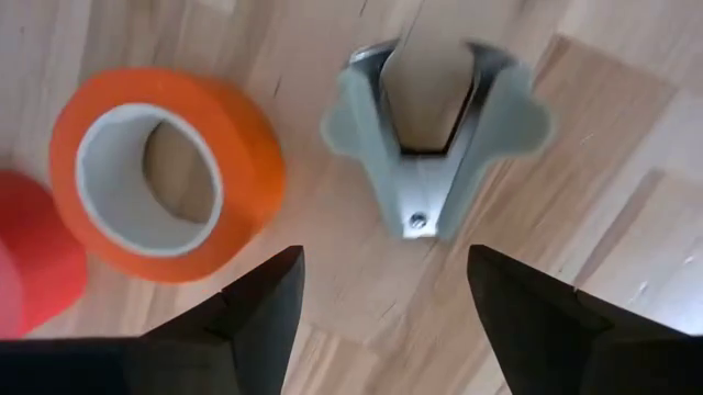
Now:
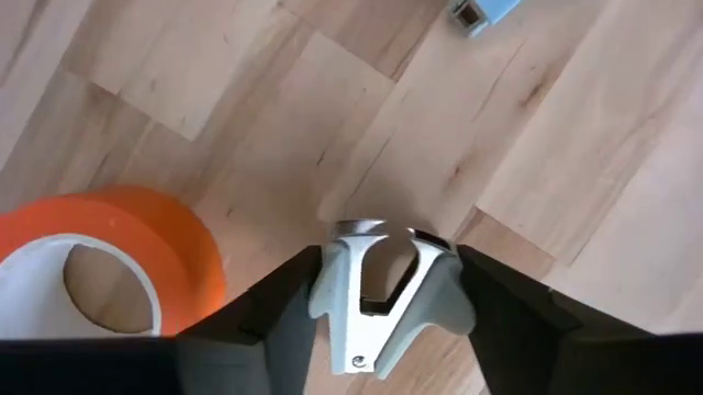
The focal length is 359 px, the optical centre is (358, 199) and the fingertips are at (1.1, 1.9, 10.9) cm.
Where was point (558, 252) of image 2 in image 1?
[680, 80]
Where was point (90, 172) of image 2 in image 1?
[146, 65]
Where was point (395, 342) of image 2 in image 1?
[459, 189]
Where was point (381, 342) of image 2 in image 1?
[445, 195]
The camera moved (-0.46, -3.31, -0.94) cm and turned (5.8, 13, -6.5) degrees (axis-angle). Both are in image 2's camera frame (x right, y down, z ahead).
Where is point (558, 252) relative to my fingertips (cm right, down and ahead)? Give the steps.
Match in image 1: (680, 80)
Lens distortion: small
Corrected for the turn = (680, 80) rotated by (-5.8, -13, 6.5) degrees = (559, 160)
Parallax in y = 160 - 252 = -92 px
Pixels from centre = 160 - 199 = -39 px
Depth = (focal length * move down - pixels from centre * move ahead) / parallax = (359 * (-3.31) - (-39) * (-0.94)) / (-92) = (-1188.29 - 36.66) / (-92) = -1224.95 / (-92) = 13.3 cm
Right of the camera = (x - centre x) * depth / focal length = (558 - 358) * 13.3 / 359 = 7.4 cm
Down from the camera = (y - centre y) * depth / focal length = (252 - 199) * 13.3 / 359 = 2.0 cm
Offset = (right, down, depth) - fingertips = (7.4, 2.0, 13.3) - (1.1, 1.9, 10.9) = (6.3, 0.1, 2.4) cm
Would the fingertips close on that exact spot? no
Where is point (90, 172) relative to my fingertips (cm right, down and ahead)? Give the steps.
Match in image 1: (146, 65)
Lens distortion: small
Corrected for the turn = (146, 65) rotated by (-5.8, -13, 6.5) degrees = (47, 55)
Parallax in y = 55 - 172 = -117 px
Pixels from centre = 55 - 199 = -144 px
Depth = (focal length * move down - pixels from centre * move ahead) / parallax = (359 * (-3.31) - (-144) * (-0.94)) / (-117) = (-1188.29 - 135.36) / (-117) = -1323.65 / (-117) = 11.3 cm
Right of the camera = (x - centre x) * depth / focal length = (90 - 358) * 11.3 / 359 = -8.4 cm
Down from the camera = (y - centre y) * depth / focal length = (172 - 199) * 11.3 / 359 = -0.8 cm
Offset = (right, down, depth) - fingertips = (-8.4, -0.8, 11.3) - (1.1, 1.9, 10.9) = (-9.5, -2.7, 0.4) cm
Would the fingertips close on that exact spot? no
